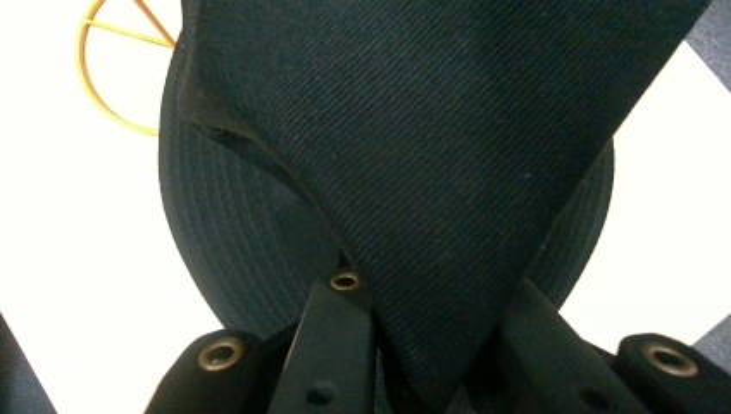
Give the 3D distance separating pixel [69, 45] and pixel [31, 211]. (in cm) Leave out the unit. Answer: 14.3
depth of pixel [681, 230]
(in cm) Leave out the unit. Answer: 31.4
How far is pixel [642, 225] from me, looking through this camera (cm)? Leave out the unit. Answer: 31.3
